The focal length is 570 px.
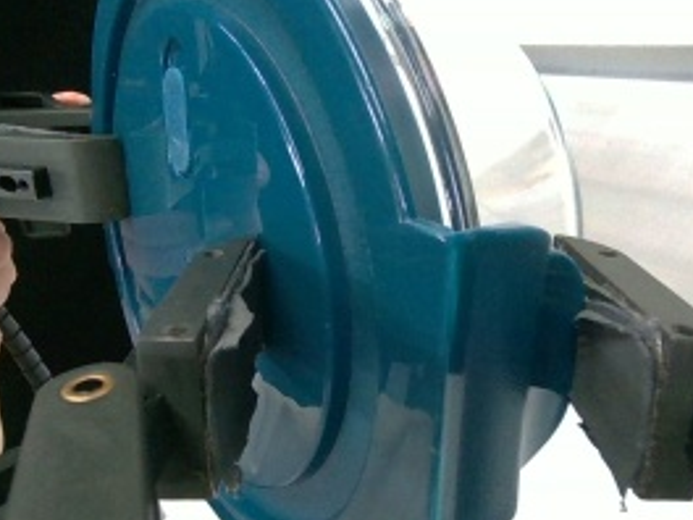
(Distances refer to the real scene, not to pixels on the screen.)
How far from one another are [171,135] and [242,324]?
0.069 metres

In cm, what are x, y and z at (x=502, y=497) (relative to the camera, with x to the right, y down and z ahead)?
(2.1, 3.2, 7.8)

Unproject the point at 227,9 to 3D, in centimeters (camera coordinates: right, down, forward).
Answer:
(-2.0, -4.2, 9.5)

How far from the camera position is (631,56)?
0.387 m

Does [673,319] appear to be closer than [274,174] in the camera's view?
Yes

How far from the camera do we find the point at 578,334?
81 millimetres

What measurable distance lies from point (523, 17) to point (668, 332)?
0.464 meters

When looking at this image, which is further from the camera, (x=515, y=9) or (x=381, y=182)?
(x=515, y=9)

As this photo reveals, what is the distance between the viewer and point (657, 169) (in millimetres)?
328

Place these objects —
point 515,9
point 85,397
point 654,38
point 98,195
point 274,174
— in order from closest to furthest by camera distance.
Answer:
point 85,397, point 274,174, point 98,195, point 654,38, point 515,9

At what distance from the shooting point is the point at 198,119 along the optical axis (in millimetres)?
114

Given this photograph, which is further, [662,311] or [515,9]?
[515,9]

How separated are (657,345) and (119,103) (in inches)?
5.92

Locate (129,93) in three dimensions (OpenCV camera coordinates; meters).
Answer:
(-0.059, -0.045, 0.154)

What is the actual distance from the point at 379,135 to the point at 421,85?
11mm

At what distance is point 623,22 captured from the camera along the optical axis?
0.402 m

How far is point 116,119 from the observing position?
0.168 metres

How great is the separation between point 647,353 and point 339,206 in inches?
1.72

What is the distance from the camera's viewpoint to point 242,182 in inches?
3.95

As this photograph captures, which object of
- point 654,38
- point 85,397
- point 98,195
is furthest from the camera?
point 654,38

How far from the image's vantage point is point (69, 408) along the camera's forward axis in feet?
0.201

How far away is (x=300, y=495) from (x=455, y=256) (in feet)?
0.219

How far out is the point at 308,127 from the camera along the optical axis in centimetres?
8.3
